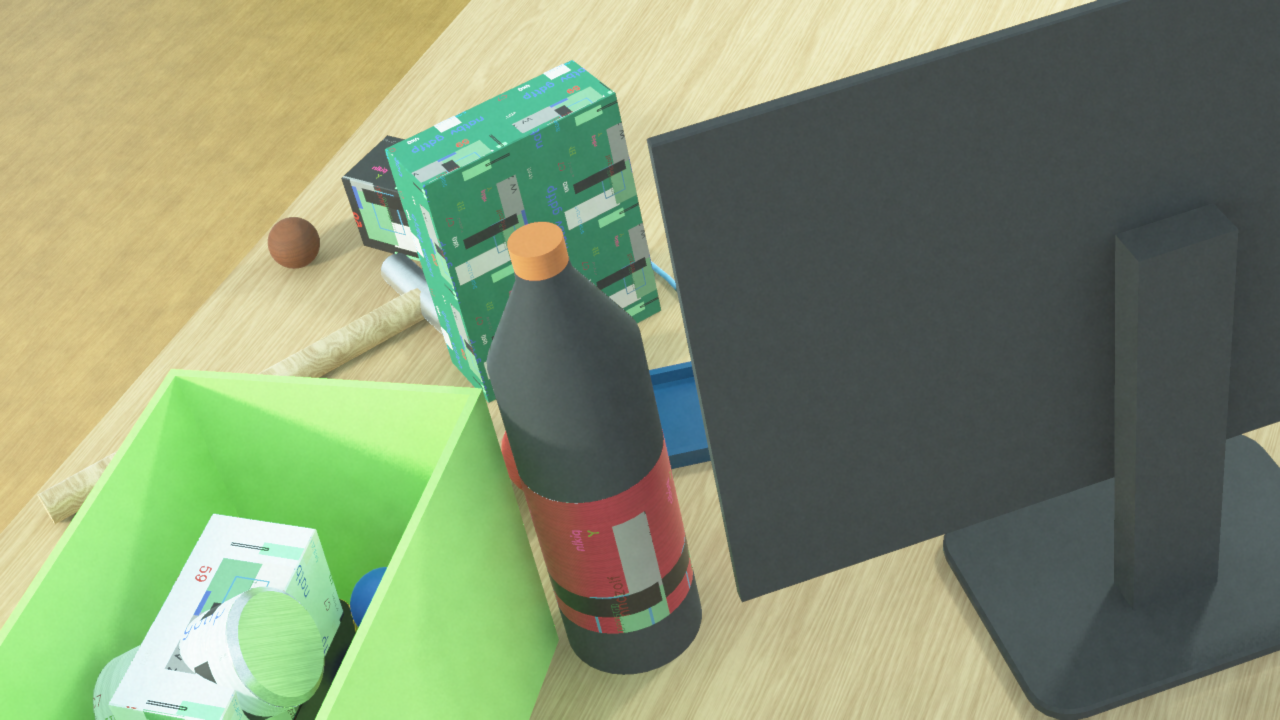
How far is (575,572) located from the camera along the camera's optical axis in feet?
3.539

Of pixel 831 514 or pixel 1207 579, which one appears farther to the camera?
pixel 1207 579

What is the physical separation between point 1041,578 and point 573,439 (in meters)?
0.323

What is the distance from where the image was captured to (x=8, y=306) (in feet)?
9.838

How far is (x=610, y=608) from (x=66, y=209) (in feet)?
7.717

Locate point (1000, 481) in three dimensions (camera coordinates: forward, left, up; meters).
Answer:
(1.030, -0.204, -0.069)

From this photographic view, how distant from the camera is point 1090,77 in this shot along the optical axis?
2.860 ft

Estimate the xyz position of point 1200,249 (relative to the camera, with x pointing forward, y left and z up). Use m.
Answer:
(0.924, -0.284, 0.056)

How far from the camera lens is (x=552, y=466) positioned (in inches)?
40.08

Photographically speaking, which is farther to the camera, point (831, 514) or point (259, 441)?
point (259, 441)

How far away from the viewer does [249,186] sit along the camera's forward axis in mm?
3146

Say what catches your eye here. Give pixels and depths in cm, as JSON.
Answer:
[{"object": "ball", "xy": [293, 242], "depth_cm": 148.5}, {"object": "can", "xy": [243, 654], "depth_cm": 93.3}]

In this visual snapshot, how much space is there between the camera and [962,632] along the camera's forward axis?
1.115 meters

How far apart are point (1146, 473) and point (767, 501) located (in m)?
0.217

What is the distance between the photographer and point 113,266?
9.953ft

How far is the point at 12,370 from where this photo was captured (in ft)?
9.403

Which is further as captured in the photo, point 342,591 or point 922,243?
point 342,591

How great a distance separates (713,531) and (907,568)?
0.134m
